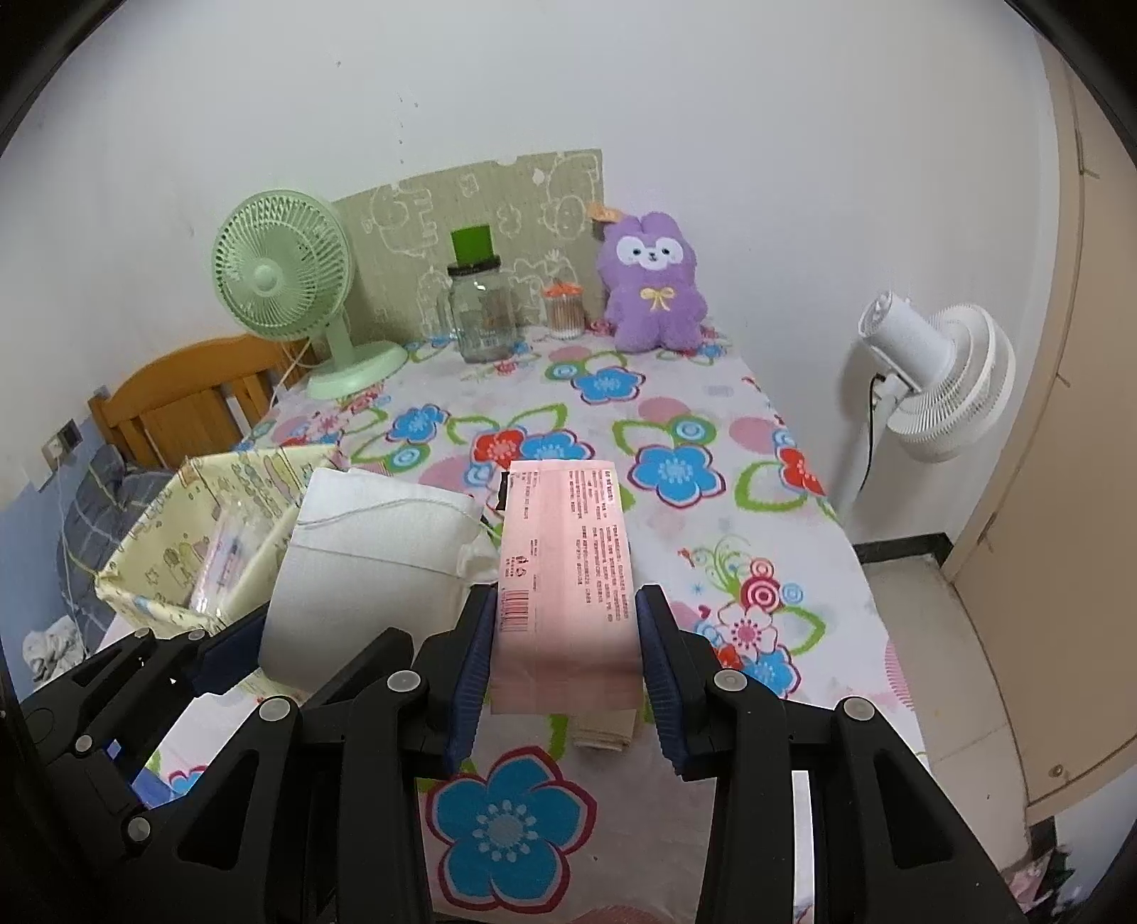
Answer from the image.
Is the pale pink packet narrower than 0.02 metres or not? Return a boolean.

False

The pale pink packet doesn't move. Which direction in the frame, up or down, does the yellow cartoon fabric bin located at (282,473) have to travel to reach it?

Down.

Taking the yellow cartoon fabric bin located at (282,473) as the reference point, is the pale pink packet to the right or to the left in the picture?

Right.

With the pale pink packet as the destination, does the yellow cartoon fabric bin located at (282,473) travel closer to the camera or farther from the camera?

Closer.

